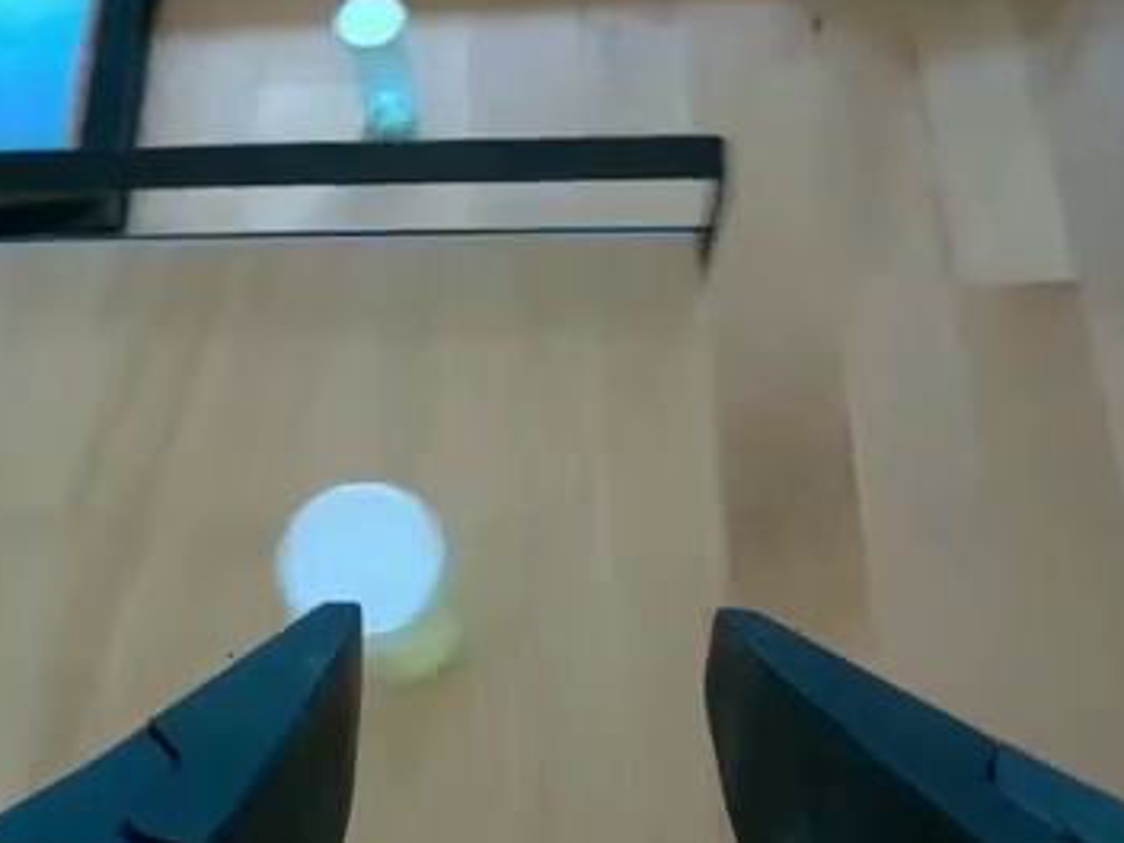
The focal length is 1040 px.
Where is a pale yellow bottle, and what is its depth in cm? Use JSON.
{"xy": [372, 576], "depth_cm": 17.5}
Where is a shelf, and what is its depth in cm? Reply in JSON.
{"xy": [55, 499], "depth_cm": 25.1}
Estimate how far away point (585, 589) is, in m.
0.232
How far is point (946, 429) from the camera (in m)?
0.390
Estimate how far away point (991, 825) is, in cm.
6.1
